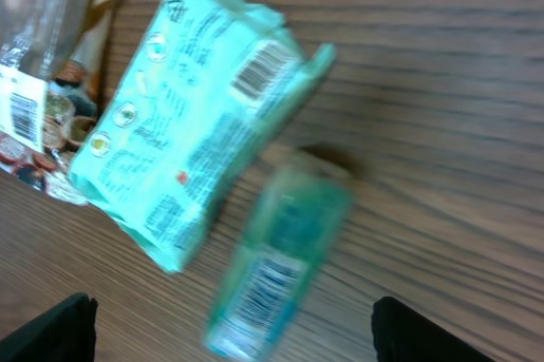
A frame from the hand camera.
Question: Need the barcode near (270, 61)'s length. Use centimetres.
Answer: approximately 2.5 centimetres

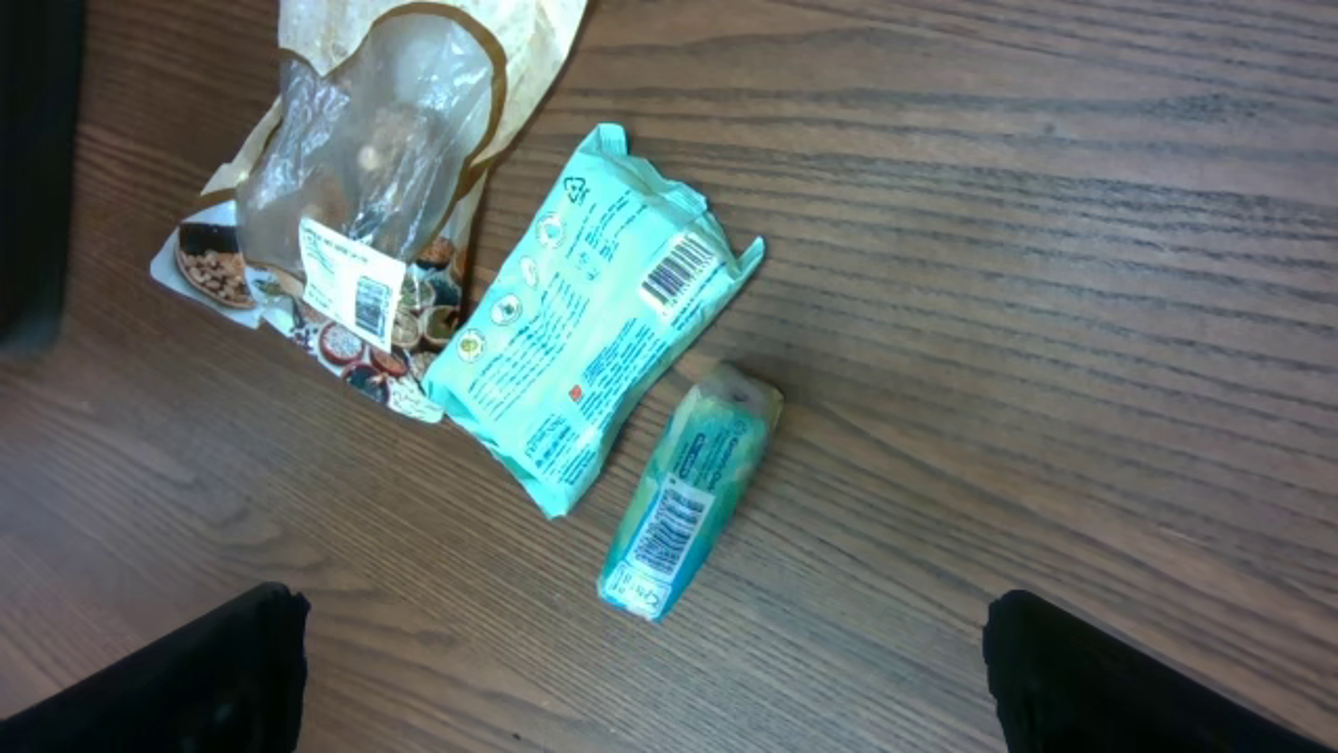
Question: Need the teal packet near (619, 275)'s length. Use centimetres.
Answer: approximately 12.2 centimetres

